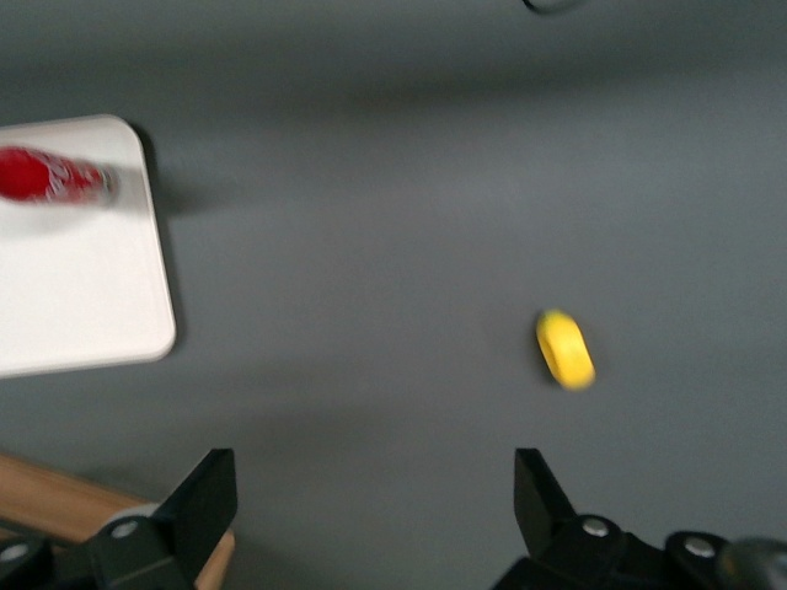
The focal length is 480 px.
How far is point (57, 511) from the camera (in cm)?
49.9
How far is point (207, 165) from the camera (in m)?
0.522
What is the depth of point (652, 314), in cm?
55.6
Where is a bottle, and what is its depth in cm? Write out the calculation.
Pixel: (33, 175)
Opposite edges: (58, 155), (58, 203)
Size in pixels = 203 - 155 = 48 px
True size ≈ 4.6 cm
Depth = focal length · true size / size in pixels = 480 · 4.6 / 48 = 46.0 cm
